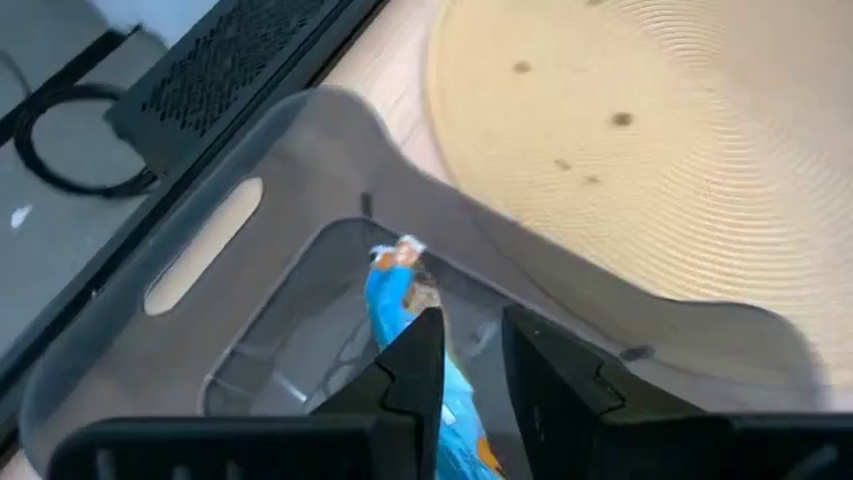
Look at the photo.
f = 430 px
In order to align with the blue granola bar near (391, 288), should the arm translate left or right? Left, I think.
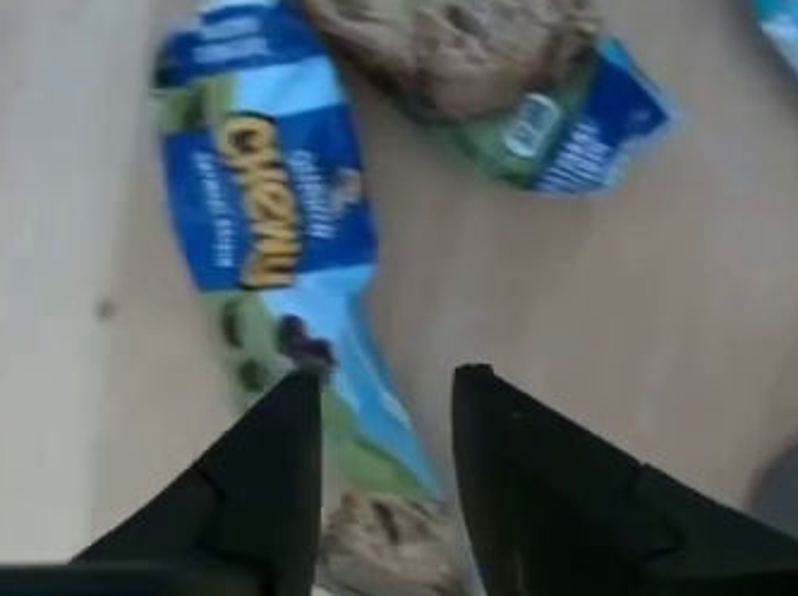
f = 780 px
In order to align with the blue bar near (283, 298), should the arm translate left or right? Left, I think.
